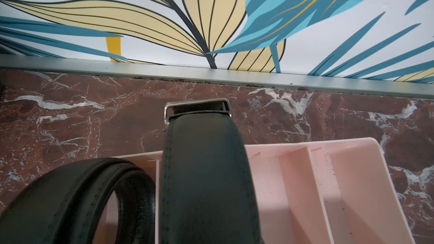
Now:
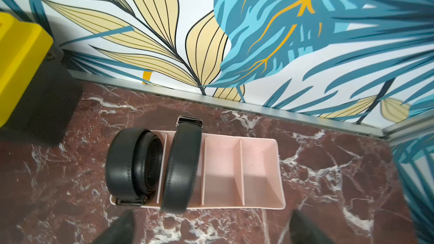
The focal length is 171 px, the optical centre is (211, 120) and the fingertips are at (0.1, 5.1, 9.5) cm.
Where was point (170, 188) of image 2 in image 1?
out of view
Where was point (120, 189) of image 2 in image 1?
out of view
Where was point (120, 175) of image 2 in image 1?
out of view
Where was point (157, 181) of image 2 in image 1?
out of view
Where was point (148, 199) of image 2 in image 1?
out of view
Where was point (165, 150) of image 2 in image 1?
[158, 193]
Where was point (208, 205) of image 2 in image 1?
out of view
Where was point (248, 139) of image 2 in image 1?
[325, 146]
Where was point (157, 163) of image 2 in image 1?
[148, 221]
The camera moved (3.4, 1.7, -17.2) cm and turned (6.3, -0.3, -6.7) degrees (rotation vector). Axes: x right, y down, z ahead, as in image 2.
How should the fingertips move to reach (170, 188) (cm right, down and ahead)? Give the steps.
Match in image 1: out of view, so can't triangulate
Depth by eye: about 21.4 cm
Right of the camera: about -5.1 cm
Down from the camera: about 7.9 cm
From the fingertips = (right, down, depth) - fingertips = (-5.1, 7.9, 21.4) - (0.1, 5.1, 9.5) = (-5.2, 2.8, 11.9) cm
Would closing now pinch that exact spot? no
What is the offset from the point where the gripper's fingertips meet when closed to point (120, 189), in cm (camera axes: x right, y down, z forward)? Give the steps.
Match in image 1: out of view, so can't triangulate
Depth by eye: about 23.3 cm
Right of the camera: about -12.5 cm
Down from the camera: about 8.7 cm
From the fingertips = (right, down, depth) - fingertips = (-12.5, 8.7, 23.3) - (0.1, 5.1, 9.5) = (-12.6, 3.6, 13.8) cm
Would closing now pinch that exact spot? no
